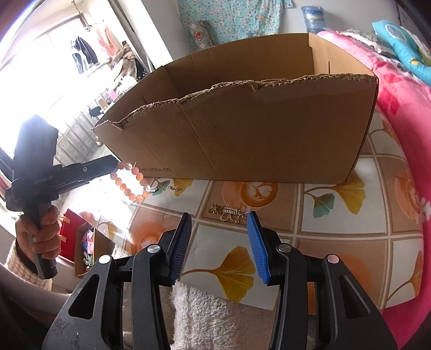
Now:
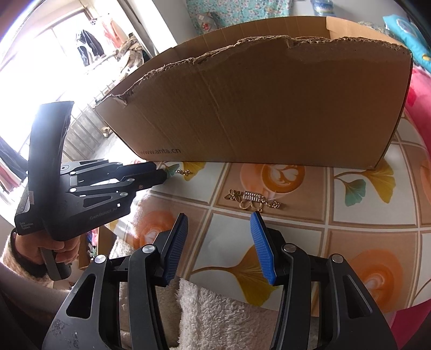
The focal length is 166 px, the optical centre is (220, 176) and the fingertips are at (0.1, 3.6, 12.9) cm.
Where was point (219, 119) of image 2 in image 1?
[201, 147]
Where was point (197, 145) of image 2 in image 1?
[184, 165]
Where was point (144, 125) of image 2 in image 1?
[138, 147]
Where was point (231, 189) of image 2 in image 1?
[214, 204]
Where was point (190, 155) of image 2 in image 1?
[179, 173]
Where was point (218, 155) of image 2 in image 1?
[202, 174]
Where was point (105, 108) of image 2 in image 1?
[103, 131]
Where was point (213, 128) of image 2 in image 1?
[197, 153]
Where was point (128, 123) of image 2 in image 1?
[124, 145]
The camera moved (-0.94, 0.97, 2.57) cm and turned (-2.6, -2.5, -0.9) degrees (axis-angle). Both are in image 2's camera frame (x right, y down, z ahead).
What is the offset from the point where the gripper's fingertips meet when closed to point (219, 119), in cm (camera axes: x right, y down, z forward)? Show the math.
In image 1: (201, 147)
Lens distortion: small
With the camera's turn undone = (201, 147) rotated by (2.6, 2.5, 0.9) degrees = (209, 139)
Shift in y = 139 - 119 = 20 px
Pixels from centre = 139 - 176 = -37 px
Depth = (focal length * move down - pixels from centre * move ahead) / shift = (166 * 0.97 - (-37) * 2.57) / 20 = (161.02 - (-95.09)) / 20 = 256.11 / 20 = 12.8 cm
Right of the camera ~ 0.0 cm
Down from the camera ~ -4.6 cm
From the fingertips = (right, down, depth) - fingertips = (0.0, -4.6, 12.8) - (0.1, 3.6, 12.9) = (-0.1, -8.2, -0.1) cm
Is that point where the fingertips would close? no
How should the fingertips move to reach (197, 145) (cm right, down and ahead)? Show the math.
In image 1: (184, 165)
Lens distortion: too large to triangulate
Depth by eye ~ 15.8 cm
Right of the camera ~ -2.3 cm
Down from the camera ~ -3.1 cm
From the fingertips = (right, down, depth) - fingertips = (-2.3, -3.1, 15.8) - (0.1, 3.6, 12.9) = (-2.4, -6.7, 2.9) cm
Is that point where the fingertips would close? no
